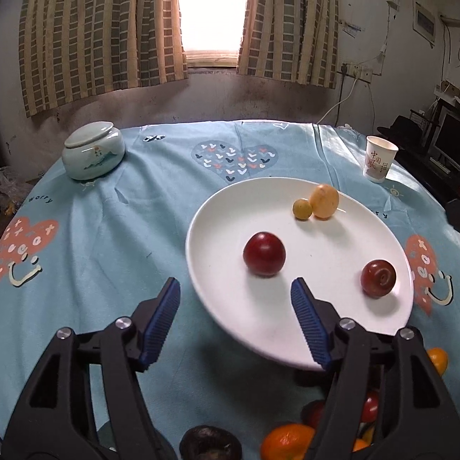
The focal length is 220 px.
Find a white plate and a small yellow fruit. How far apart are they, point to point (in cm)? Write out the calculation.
White plate: pixel (340, 226), depth ≈ 27.5 cm
Small yellow fruit: pixel (302, 209), depth ≈ 27.1 cm
Difference in the image plane ≈ 6.3 cm
Depth difference = 27.5 − 27.1 = 0.4 cm
Total distance = √(difference in the image plane² + depth difference²) = √(6.3² + 0.4²) = 6.3 cm
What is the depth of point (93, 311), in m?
0.174
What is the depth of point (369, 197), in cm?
33.1
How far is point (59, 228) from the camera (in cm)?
25.0
